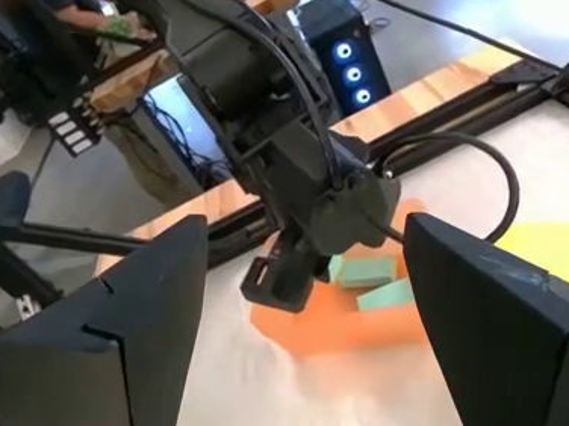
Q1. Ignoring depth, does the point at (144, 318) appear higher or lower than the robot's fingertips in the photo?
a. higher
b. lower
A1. b.

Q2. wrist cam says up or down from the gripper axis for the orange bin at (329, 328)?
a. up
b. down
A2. b.

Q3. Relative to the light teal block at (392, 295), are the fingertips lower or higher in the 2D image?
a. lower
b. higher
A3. b.

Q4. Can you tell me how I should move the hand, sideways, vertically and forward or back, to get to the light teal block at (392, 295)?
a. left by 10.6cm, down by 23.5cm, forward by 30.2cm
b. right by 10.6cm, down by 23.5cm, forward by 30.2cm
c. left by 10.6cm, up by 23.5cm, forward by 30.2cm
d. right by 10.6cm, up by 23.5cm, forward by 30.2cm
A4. b.

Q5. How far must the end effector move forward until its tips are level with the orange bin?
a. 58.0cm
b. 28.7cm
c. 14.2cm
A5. b.

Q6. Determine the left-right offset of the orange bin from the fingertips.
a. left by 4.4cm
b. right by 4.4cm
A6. b.

